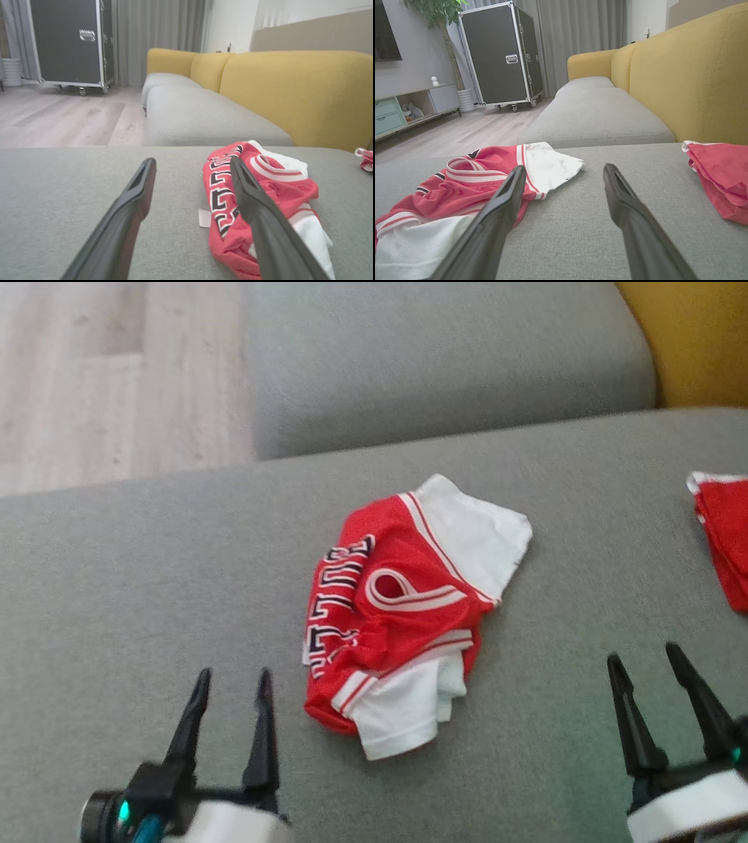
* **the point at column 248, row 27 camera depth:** 1856 millimeters
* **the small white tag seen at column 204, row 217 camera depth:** 241 millimeters
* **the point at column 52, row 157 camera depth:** 358 millimeters
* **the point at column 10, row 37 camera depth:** 2693 millimeters
